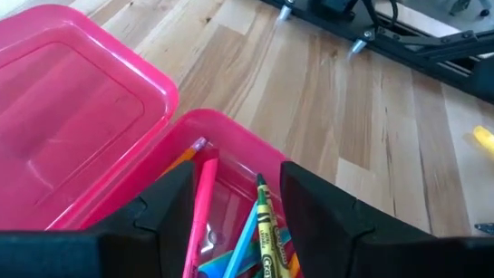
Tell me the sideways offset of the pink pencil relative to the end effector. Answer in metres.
Left: 0.014 m
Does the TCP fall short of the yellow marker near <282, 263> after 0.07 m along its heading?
No
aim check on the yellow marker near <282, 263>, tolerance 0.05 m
No
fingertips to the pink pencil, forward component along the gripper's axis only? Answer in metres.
Roughly 0.104 m
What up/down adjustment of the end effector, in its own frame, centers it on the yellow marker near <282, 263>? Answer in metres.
Down: 0.095 m
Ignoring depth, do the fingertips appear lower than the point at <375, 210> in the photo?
No
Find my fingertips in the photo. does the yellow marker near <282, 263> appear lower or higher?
Lower
